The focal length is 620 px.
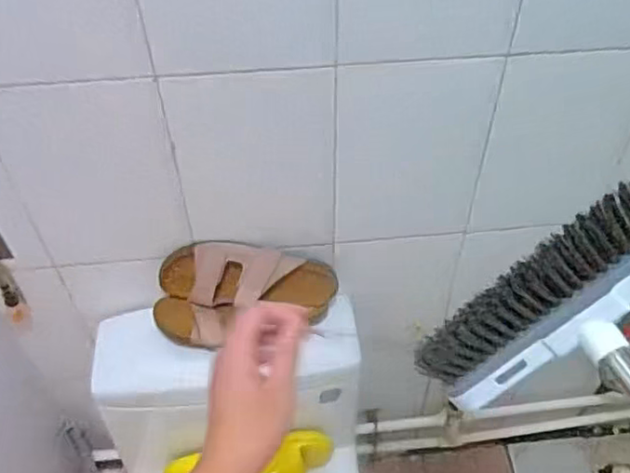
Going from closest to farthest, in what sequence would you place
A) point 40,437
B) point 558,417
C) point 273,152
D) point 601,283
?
point 601,283 → point 273,152 → point 40,437 → point 558,417

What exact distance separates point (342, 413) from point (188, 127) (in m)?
0.57

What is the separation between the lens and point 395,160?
81.2cm

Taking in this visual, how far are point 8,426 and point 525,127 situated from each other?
3.092 feet

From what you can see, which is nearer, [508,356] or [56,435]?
[508,356]

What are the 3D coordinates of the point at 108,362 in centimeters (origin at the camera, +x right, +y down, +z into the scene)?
(-30.2, 18.5, 91.4)

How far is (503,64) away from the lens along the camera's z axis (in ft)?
2.36

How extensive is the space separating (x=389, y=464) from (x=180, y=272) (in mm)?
758

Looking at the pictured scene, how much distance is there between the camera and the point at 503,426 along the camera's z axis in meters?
1.30

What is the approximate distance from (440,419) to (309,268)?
1.877ft

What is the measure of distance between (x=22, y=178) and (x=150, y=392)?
362 mm

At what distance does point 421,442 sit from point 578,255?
106.8cm

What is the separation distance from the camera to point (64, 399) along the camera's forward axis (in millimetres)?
1096

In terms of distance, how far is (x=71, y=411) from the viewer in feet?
3.63

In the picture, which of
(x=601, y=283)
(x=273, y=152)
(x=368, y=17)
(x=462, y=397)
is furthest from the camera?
(x=273, y=152)

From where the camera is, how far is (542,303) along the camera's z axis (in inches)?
16.16

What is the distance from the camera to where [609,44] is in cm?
71.7

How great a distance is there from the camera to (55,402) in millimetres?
1087

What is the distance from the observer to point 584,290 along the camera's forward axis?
0.40 metres

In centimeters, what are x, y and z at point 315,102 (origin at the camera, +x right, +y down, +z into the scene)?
(0.0, -16.0, 74.1)

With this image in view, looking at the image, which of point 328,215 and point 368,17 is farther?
point 328,215

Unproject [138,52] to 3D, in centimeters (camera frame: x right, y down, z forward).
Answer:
(-18.8, -19.6, 66.4)
